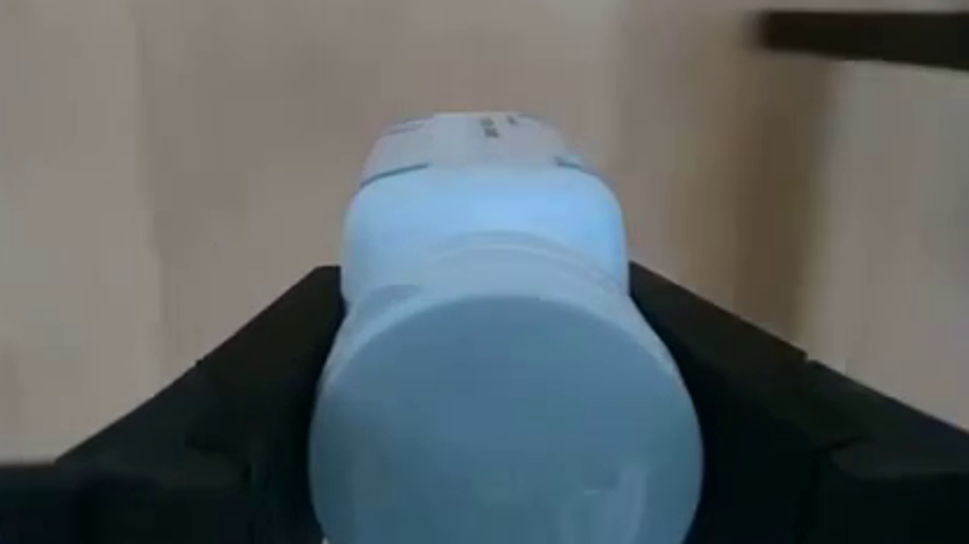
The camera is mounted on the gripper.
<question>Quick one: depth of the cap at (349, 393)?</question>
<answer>73 millimetres</answer>
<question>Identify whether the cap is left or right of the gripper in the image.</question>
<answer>left</answer>
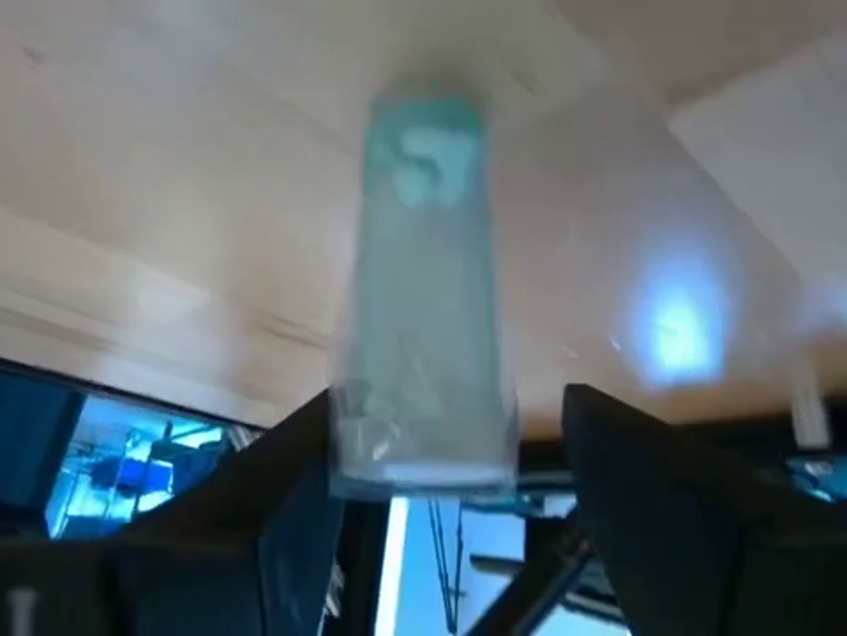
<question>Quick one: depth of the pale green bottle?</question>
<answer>95 millimetres</answer>
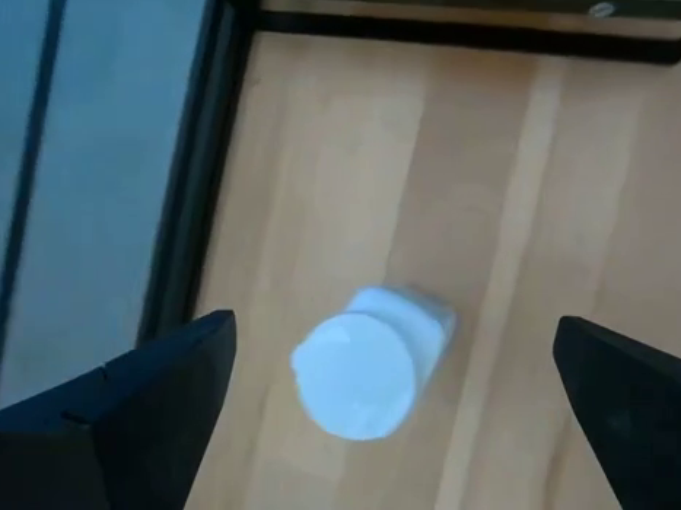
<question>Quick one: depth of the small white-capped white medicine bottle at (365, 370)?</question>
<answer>142 millimetres</answer>
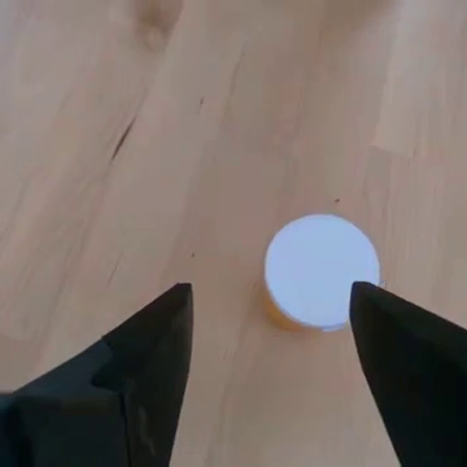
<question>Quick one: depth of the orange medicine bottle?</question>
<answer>161 millimetres</answer>
